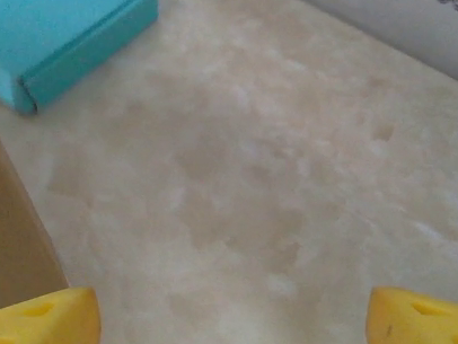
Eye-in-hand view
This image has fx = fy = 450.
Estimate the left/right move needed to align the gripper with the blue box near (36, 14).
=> Left: 14.3 cm.
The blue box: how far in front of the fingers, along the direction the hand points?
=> Roughly 26.5 cm.
